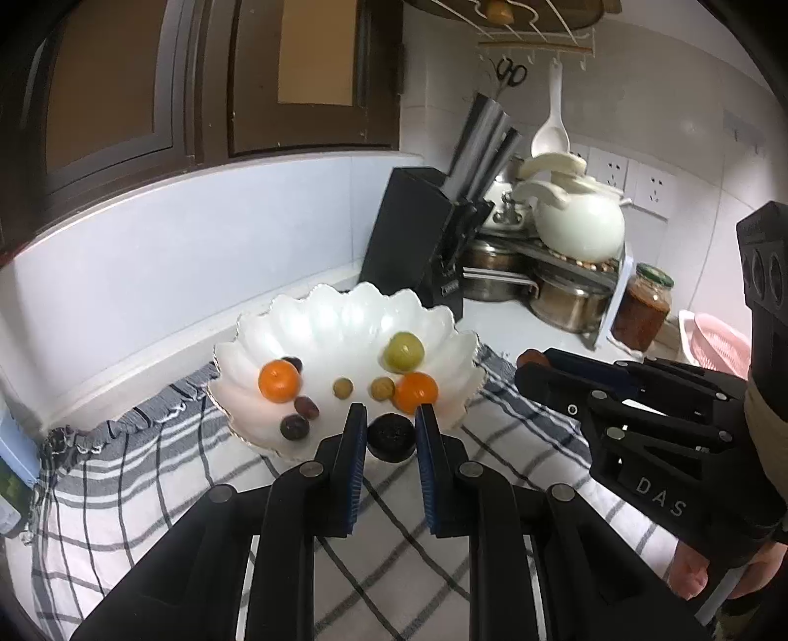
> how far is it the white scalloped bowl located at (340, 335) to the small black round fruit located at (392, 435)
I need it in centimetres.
29.8 cm
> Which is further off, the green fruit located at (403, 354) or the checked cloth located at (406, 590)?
the green fruit
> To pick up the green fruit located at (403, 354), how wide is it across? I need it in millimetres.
42 mm
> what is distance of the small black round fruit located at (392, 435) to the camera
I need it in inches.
4.8 in
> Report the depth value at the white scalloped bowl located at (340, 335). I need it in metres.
0.408 m
